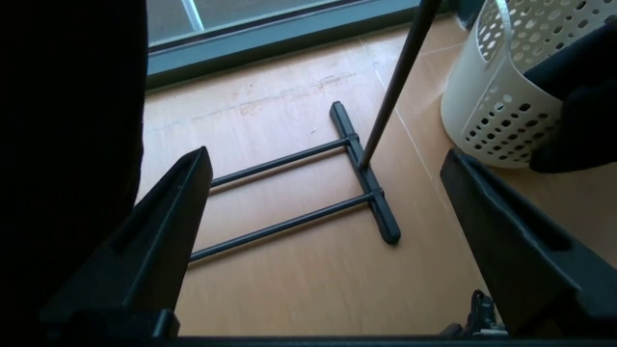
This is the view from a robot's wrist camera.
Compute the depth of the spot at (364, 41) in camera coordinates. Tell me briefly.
The spot at (364, 41) appears at a camera distance of 968 mm.
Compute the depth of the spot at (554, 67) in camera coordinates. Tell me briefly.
The spot at (554, 67) appears at a camera distance of 488 mm.
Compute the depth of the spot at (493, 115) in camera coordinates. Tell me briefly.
The spot at (493, 115) appears at a camera distance of 613 mm.
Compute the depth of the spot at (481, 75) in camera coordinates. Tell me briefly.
The spot at (481, 75) appears at a camera distance of 611 mm.
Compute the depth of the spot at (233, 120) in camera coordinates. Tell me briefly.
The spot at (233, 120) appears at a camera distance of 866 mm.
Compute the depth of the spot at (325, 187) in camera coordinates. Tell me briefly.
The spot at (325, 187) appears at a camera distance of 786 mm.
